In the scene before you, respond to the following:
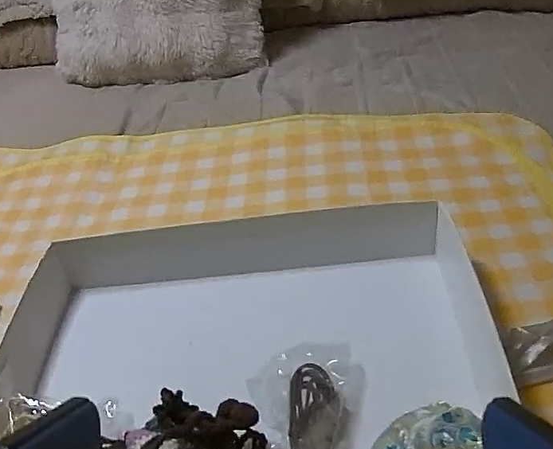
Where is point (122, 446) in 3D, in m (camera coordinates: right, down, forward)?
(-0.087, 0.122, 0.306)

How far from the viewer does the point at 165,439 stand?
29.6 cm

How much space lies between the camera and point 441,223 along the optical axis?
440mm

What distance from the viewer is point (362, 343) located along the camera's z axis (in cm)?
39.9

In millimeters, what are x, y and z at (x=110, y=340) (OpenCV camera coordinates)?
(-127, 87, 434)

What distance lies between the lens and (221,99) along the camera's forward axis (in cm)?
77.7

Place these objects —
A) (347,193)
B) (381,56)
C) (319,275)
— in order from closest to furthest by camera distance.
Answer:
(319,275) < (347,193) < (381,56)

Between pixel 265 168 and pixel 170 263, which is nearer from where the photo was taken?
pixel 170 263

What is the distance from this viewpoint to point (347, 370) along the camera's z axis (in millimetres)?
380

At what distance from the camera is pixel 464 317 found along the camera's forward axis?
0.385 meters

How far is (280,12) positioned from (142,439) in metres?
0.813

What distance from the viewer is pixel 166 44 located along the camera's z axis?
2.717 feet

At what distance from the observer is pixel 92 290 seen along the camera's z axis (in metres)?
0.486

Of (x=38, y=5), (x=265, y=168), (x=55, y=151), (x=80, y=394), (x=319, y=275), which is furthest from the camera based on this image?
(x=38, y=5)

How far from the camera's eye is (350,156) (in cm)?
60.8

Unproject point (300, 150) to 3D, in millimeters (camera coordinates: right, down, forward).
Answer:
(26, -79, 627)

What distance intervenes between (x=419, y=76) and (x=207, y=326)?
1.621 feet

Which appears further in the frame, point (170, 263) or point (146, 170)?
point (146, 170)

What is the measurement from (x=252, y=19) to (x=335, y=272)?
521mm

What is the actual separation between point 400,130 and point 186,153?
24.0cm

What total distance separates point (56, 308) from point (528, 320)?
0.365 meters

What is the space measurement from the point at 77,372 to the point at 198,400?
10.1cm

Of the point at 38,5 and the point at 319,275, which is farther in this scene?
the point at 38,5
